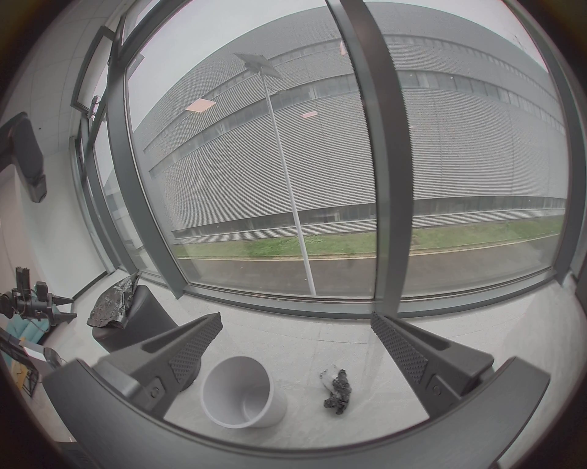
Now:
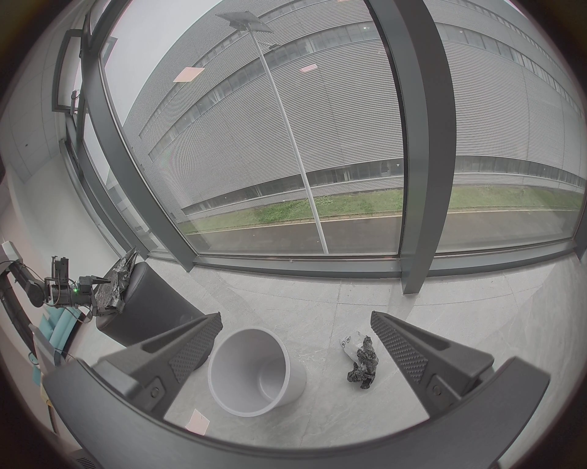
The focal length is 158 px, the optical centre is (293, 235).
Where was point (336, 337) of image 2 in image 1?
[315, 370]
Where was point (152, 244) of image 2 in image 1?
[140, 262]
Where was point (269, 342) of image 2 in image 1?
[256, 368]
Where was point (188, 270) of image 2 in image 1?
[177, 297]
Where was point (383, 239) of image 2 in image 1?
[360, 285]
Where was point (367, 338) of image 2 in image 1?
[342, 370]
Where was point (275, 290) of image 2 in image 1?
[261, 325]
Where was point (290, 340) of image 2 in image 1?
[273, 371]
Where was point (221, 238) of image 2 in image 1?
[214, 271]
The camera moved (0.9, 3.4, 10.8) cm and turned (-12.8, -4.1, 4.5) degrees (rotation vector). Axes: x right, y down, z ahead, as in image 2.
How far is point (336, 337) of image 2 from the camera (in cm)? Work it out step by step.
Same point in image 1: (315, 370)
Lens distortion: too large to triangulate
Estimated depth ≈ 50.3 cm
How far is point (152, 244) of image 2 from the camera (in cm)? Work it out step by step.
Same point in image 1: (140, 262)
Lens distortion: too large to triangulate
Estimated depth ≈ 170.0 cm
